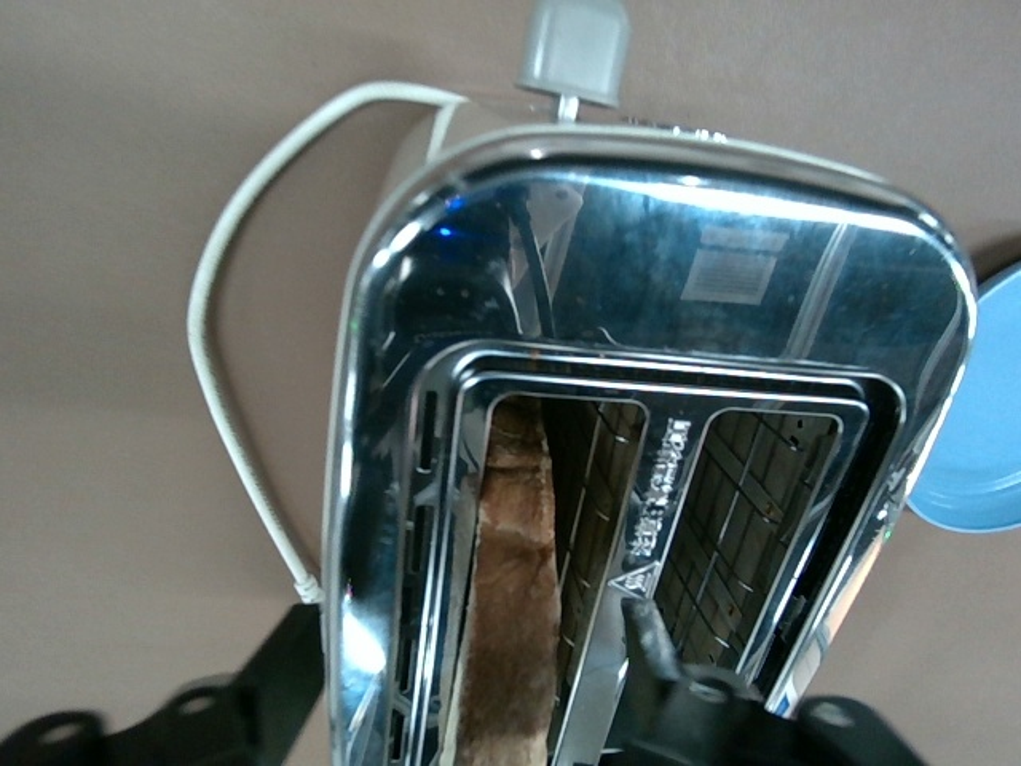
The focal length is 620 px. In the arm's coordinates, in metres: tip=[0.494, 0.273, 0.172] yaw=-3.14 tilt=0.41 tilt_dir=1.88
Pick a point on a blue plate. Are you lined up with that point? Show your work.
Blue plate: at (969, 482)
Going straight down, the gripper lands at: (476, 623)
Error right in the picture ≈ 0.339 m
Error up in the picture ≈ -0.119 m, after correcting for the viewing angle (in raw pixels, the point is above the landing spot)
Picture right, in the arm's axes = (cos(yaw), sin(yaw)) = (cos(-3.14), sin(-3.14)) = (-1.000, -0.002)
Picture up, in the arm's axes = (-sin(yaw), cos(yaw)) = (0.002, -1.000)
Move = error right × picture right + error up × picture up = 0.339 × (-1.000, -0.002) + (-0.119) × (0.002, -1.000) = (-0.339, 0.118) m
Target = tip + move = (0.494, 0.273) + (-0.339, 0.118) = (0.155, 0.391) m
Distance to move = √((-0.339)² + 0.118²) = 0.359 m
Lined up (within 0.02 m)? 0.359 ≥ 0.02, so no
